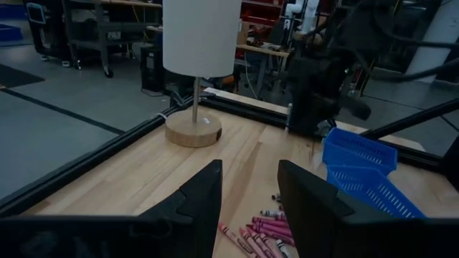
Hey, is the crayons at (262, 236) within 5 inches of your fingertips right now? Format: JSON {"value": false}
